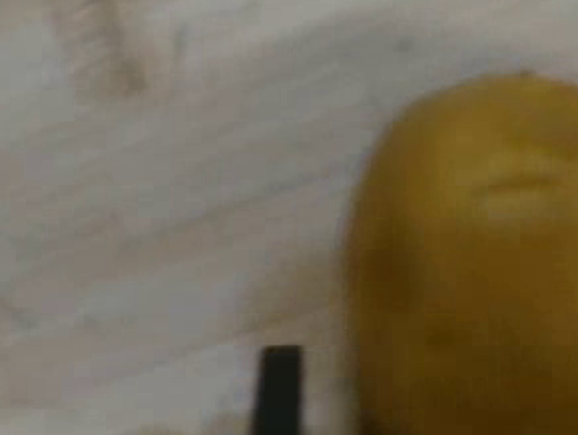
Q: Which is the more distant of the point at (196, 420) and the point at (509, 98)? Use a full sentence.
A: Given the point at (196, 420) and the point at (509, 98), the farther one from the lens is the point at (196, 420).
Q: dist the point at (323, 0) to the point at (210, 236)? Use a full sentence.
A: A string stretched from the point at (323, 0) to the point at (210, 236) would measure 4.6 centimeters.
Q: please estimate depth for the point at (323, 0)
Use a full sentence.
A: In camera coordinates, the point at (323, 0) has a depth of 21.0 centimeters.
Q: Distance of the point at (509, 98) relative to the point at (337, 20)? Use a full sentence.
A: The distance separating the point at (337, 20) and the point at (509, 98) is roughly 5.5 centimeters.
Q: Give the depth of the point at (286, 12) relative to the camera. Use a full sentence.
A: The z-distance from the camera to the point at (286, 12) is 21.2 centimeters.
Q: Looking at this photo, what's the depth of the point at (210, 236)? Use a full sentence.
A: Looking through the camera, the point at (210, 236) is about 21.5 centimeters away.
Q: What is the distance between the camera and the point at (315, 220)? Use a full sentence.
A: The point at (315, 220) lies at roughly 21.2 centimeters from the camera.
